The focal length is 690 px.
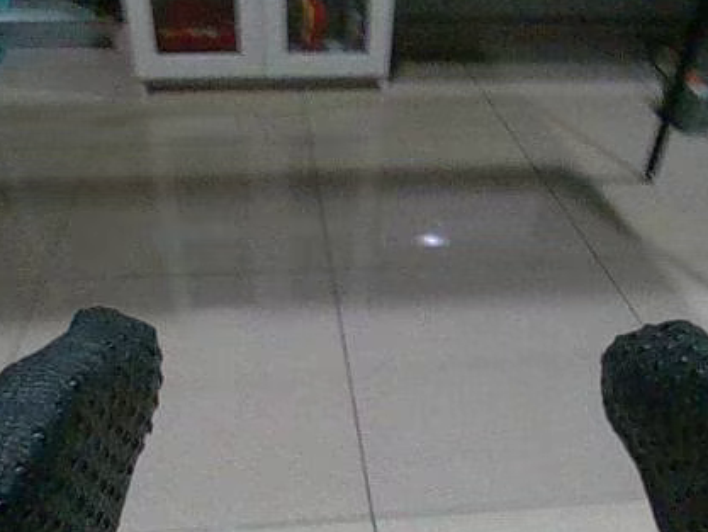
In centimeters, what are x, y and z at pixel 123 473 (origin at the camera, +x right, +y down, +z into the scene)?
(-3.0, 2.7, 8.7)

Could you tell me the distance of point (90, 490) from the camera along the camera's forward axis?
76 mm

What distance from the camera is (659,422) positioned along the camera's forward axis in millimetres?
89

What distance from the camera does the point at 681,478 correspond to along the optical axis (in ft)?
0.277

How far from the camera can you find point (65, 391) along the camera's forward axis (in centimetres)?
7.3

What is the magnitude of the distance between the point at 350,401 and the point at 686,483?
999 millimetres

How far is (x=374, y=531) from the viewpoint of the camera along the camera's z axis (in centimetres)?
89.5

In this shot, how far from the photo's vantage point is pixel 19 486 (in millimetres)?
61

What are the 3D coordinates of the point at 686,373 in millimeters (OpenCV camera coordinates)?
(41, 13, 85)

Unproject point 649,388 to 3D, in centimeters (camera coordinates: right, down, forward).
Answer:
(3.9, 1.6, 9.1)

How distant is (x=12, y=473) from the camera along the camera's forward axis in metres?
0.062

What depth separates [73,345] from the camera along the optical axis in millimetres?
83

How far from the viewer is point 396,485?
94.9 centimetres

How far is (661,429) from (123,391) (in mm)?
70
